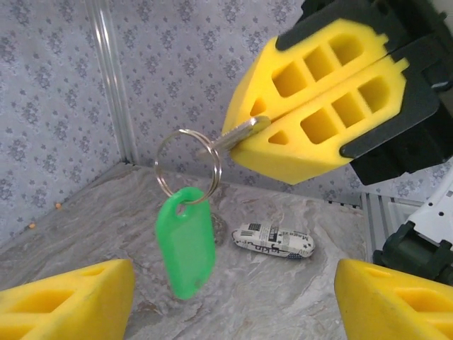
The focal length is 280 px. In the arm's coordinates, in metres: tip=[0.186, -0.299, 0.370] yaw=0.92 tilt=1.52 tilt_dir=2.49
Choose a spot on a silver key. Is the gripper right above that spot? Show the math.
Silver key: at (241, 134)
Going straight down, the gripper lands: below the picture
Gap right in the picture ≈ 0.003 m
Gap up in the picture ≈ 0.017 m
Picture right, in the arm's axes = (cos(yaw), sin(yaw)) = (cos(0.92), sin(0.92)) = (0.606, 0.796)
Picture up, in the arm's axes = (-sin(yaw), cos(yaw)) = (-0.796, 0.606)
Move = gap right × picture right + gap up × picture up = 0.003 × (0.606, 0.796) + 0.017 × (-0.796, 0.606) = (-0.012, 0.013) m
New position = tip + move = (0.186, -0.299) + (-0.012, 0.013) = (0.174, -0.286) m
Length of the move = √((-0.012)² + 0.013²) = 0.018 m
Lined up (within 0.02 m)? 0.018 < 0.02, so yes
